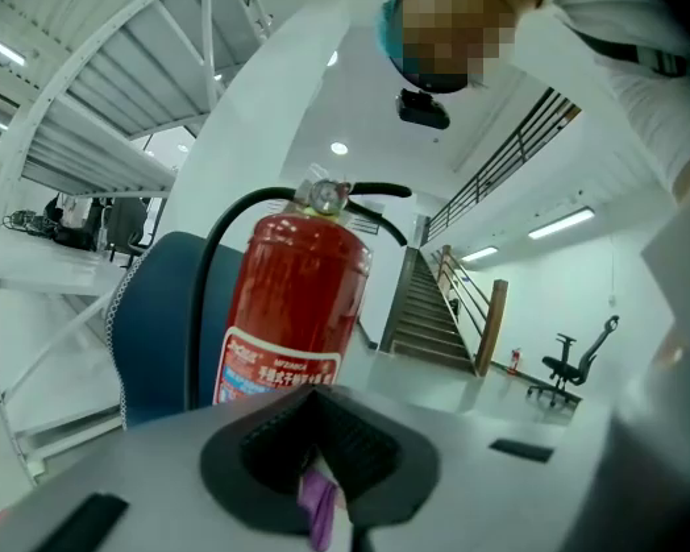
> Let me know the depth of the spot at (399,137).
Maybe 495.0 cm.
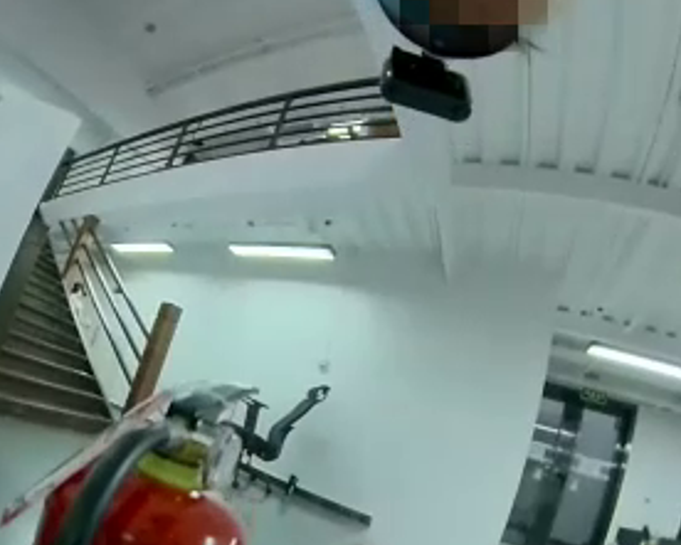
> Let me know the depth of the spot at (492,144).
Maybe 246.8 cm.
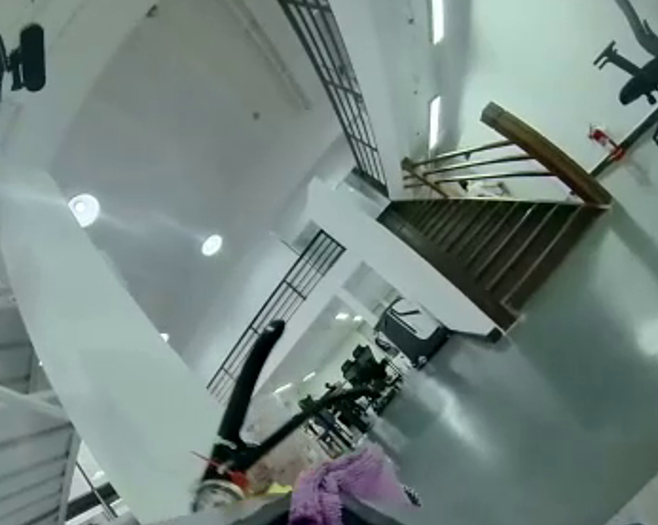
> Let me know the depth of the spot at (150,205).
Maybe 475.6 cm.
